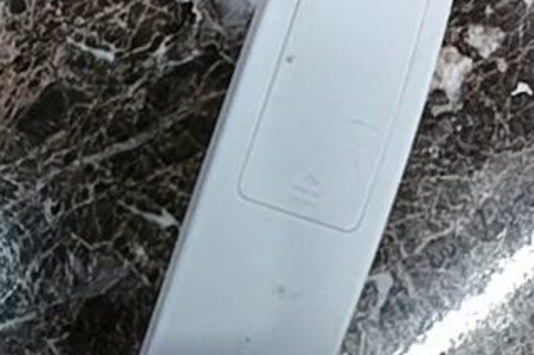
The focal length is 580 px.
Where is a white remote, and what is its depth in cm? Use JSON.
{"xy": [310, 146], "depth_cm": 10.2}
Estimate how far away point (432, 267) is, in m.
0.129
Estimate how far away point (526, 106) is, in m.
0.129
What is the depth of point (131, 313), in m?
0.122
